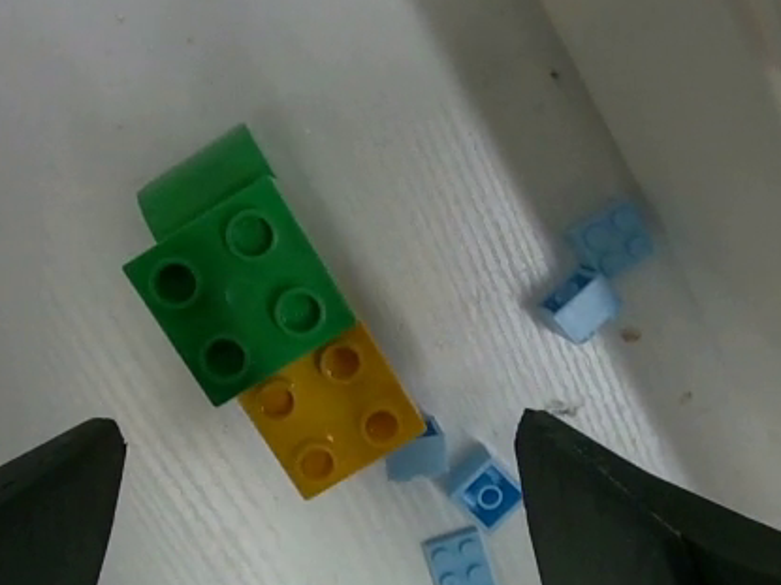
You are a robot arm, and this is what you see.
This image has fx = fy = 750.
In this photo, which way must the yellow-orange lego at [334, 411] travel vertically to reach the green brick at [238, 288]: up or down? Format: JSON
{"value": "up"}

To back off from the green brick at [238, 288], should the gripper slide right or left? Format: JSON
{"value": "right"}

